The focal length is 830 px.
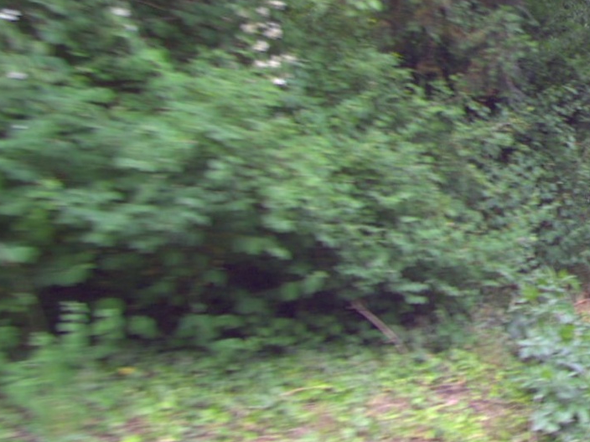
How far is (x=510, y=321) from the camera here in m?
3.84

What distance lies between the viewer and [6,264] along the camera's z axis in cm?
300

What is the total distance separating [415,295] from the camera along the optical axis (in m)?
3.93

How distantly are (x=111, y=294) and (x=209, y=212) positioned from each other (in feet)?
1.89

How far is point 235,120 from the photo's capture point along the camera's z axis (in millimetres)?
3378

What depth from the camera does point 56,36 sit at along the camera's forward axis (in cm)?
353

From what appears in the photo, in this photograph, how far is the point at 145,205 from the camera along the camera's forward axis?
282cm

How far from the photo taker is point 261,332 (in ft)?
11.1

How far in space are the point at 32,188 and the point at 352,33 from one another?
6.01ft

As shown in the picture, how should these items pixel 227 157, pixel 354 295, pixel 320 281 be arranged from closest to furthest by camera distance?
1. pixel 227 157
2. pixel 320 281
3. pixel 354 295

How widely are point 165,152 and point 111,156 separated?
7.1 inches

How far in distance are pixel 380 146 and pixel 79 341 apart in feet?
4.52

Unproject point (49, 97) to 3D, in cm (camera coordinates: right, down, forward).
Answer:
(-90, -45, 346)

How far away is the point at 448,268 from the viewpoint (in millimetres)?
3743

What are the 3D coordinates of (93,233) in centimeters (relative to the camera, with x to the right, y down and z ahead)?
(-59, 4, 274)

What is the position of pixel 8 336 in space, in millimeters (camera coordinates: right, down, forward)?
(-944, 382, 3127)

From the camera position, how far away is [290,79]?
3217 millimetres

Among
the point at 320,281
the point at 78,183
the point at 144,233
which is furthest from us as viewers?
the point at 320,281

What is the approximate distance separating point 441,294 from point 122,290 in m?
1.72

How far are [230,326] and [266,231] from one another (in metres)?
0.46

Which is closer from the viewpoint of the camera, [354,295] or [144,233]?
[144,233]

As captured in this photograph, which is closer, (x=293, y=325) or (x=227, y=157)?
(x=227, y=157)

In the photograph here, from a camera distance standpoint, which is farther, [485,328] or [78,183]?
[485,328]
